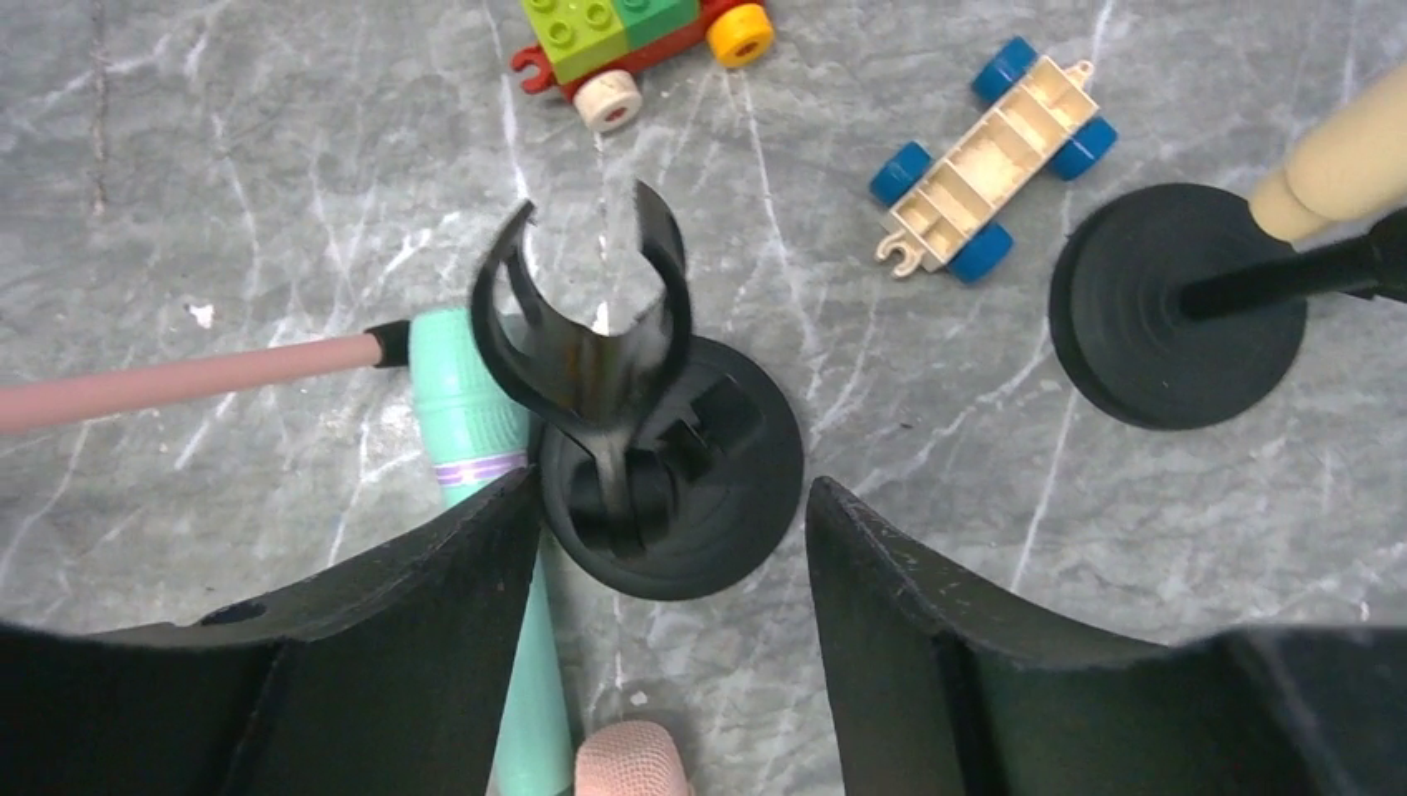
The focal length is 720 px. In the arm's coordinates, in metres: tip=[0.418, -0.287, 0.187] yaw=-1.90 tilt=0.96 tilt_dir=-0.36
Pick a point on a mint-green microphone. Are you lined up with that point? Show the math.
Mint-green microphone: at (472, 415)
Where the gripper would land if it went straight down: (672, 486)
Offset right in the image ≈ -0.078 m
Offset up in the image ≈ 0.021 m
Image right, in the arm's axes = (cos(yaw), sin(yaw)) = (cos(-1.90), sin(-1.90)) = (-0.323, -0.946)
Image up, in the arm's axes = (-sin(yaw), cos(yaw)) = (0.946, -0.323)
Move = offset right · image right + offset up · image up = -0.078 · (-0.323, -0.946) + 0.021 · (0.946, -0.323) = (0.045, 0.067) m
Target = tip + move = (0.418, -0.287) + (0.045, 0.067) = (0.463, -0.220) m
Distance to move = √(0.045² + 0.067²) = 0.081 m
Lined up (within 0.02 m)? 0.081 ≥ 0.02, so no
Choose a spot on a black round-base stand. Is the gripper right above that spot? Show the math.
Black round-base stand: at (1175, 372)
Where the gripper would land if it went straight down: (672, 486)
Offset right in the image ≈ 0.217 m
Offset up in the image ≈ 0.045 m
Image right, in the arm's axes = (cos(yaw), sin(yaw)) = (cos(-1.90), sin(-1.90)) = (-0.323, -0.946)
Image up, in the arm's axes = (-sin(yaw), cos(yaw)) = (0.946, -0.323)
Move = offset right · image right + offset up · image up = 0.217 · (-0.323, -0.946) + 0.045 · (0.946, -0.323) = (-0.028, -0.220) m
Target = tip + move = (0.418, -0.287) + (-0.028, -0.220) = (0.390, -0.507) m
Distance to move = √((-0.028)² + (-0.220)²) = 0.222 m
Lined up (within 0.02 m)? 0.222 ≥ 0.02, so no
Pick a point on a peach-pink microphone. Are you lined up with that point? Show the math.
Peach-pink microphone: at (628, 755)
Where the gripper would land if it went straight down: (672, 486)
Offset right in the image ≈ -0.015 m
Offset up in the image ≈ -0.111 m
Image right, in the arm's axes = (cos(yaw), sin(yaw)) = (cos(-1.90), sin(-1.90)) = (-0.323, -0.946)
Image up, in the arm's axes = (-sin(yaw), cos(yaw)) = (0.946, -0.323)
Move = offset right · image right + offset up · image up = -0.015 · (-0.323, -0.946) + (-0.111) · (0.946, -0.323) = (-0.100, 0.050) m
Target = tip + move = (0.418, -0.287) + (-0.100, 0.050) = (0.318, -0.237) m
Distance to move = √((-0.100)² + 0.050²) = 0.112 m
Lined up (within 0.02 m)? 0.112 ≥ 0.02, so no
